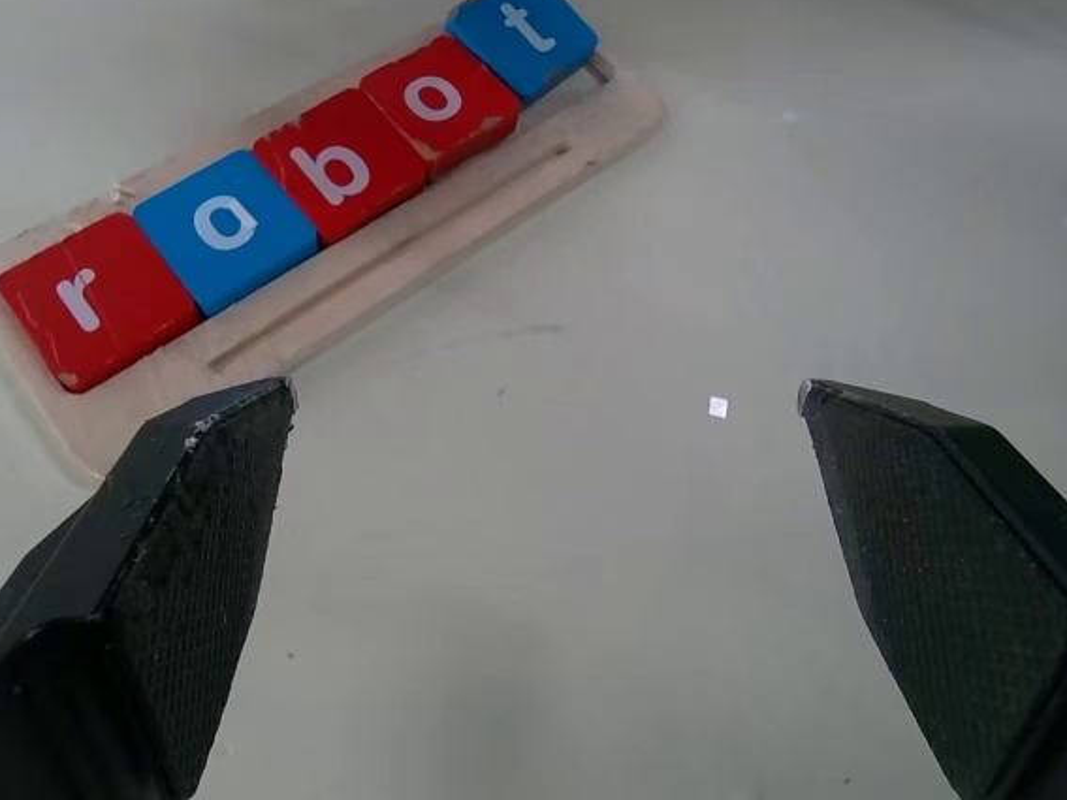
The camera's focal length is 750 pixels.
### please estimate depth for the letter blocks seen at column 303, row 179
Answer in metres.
0.167 m

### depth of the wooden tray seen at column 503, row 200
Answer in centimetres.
18.2 cm

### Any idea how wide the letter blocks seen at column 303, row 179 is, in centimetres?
3.0 cm

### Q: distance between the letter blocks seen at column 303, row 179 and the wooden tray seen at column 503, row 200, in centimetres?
4.8 cm

